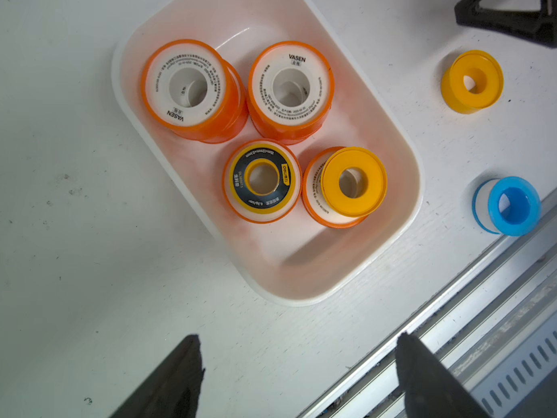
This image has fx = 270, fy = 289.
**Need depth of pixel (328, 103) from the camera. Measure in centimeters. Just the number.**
21.5

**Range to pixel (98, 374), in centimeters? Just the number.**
27.8

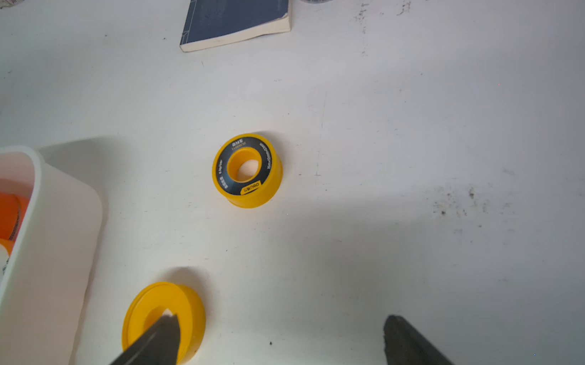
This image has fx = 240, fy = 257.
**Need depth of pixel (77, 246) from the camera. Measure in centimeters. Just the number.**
19.1

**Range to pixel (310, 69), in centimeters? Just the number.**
23.7

